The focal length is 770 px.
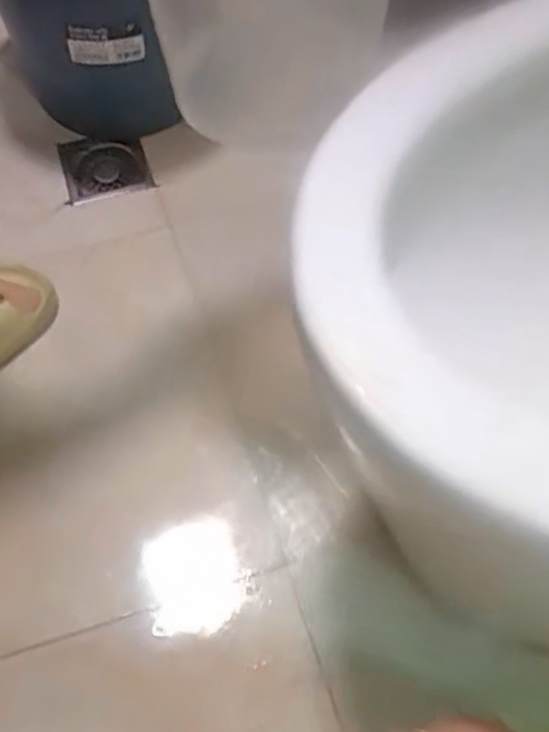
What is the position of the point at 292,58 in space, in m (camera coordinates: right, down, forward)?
(0.011, -0.188, 0.460)

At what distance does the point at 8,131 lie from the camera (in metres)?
0.928

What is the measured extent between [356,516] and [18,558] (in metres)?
0.306

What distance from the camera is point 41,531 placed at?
2.308 ft

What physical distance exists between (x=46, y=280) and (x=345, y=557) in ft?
1.363

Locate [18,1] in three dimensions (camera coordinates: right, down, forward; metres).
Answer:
(-0.278, -0.394, 0.789)

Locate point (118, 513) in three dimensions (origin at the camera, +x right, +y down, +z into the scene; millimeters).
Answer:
(-145, 135, 715)

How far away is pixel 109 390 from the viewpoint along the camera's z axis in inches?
30.41

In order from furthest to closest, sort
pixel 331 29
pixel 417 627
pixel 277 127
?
pixel 417 627, pixel 277 127, pixel 331 29

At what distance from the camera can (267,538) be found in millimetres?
706

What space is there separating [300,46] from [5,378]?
477mm

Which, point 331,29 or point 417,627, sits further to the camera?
point 417,627

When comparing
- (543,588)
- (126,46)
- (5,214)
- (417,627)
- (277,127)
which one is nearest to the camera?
(277,127)

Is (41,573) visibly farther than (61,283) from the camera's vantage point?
No

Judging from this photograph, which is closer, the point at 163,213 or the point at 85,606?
the point at 85,606

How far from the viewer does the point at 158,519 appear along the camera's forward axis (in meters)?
0.717

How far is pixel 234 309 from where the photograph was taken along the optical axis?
2.627ft

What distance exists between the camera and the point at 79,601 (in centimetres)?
67.7

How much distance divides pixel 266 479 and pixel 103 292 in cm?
27.2

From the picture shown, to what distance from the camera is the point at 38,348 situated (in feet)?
2.573

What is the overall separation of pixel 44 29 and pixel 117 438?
0.453 m

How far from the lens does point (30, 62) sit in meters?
0.872

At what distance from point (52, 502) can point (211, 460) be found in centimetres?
15.3
